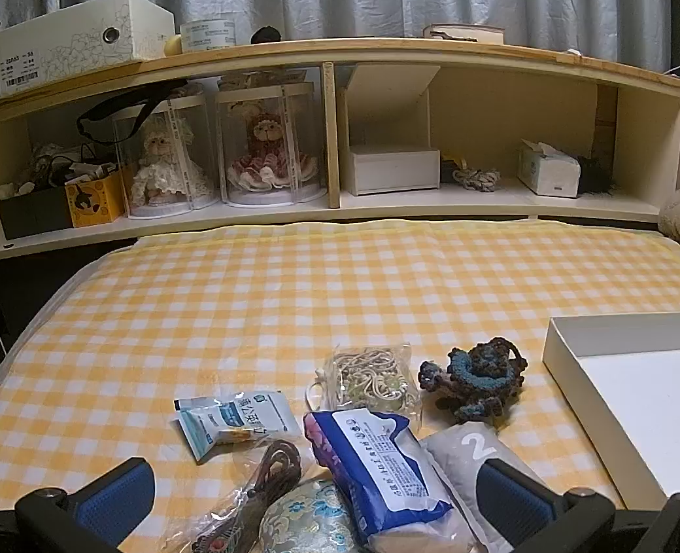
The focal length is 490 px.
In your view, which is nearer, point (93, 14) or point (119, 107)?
point (93, 14)

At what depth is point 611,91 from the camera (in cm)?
98.0

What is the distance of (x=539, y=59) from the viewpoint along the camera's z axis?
0.721 m

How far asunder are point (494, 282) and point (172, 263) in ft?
1.507

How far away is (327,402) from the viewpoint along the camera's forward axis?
0.423 meters

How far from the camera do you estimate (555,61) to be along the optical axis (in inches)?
28.38

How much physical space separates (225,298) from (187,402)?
0.683ft

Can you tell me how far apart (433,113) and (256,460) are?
83.4 centimetres

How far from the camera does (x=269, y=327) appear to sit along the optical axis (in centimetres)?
54.3

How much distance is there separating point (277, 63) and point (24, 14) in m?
0.750

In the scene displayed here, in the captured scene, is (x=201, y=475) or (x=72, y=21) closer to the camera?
(x=201, y=475)

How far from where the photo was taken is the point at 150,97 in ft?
2.557

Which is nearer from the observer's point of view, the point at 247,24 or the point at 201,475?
the point at 201,475

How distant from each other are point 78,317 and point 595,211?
35.22 inches

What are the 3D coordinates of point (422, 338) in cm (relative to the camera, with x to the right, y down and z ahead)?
(9.2, 6.7, 53.2)

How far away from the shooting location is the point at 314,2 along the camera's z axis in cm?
95.6

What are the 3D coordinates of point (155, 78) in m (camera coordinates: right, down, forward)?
(-0.291, -0.331, 0.710)

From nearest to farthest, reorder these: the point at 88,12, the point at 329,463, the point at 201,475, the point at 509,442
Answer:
the point at 329,463 → the point at 201,475 → the point at 509,442 → the point at 88,12

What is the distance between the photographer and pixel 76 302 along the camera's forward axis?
584 mm

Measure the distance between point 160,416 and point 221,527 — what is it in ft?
0.506

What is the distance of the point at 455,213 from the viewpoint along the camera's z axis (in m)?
0.842

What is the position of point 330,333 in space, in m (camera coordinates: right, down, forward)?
(-0.010, 0.063, 0.536)

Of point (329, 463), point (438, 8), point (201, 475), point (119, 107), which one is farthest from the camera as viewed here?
point (438, 8)
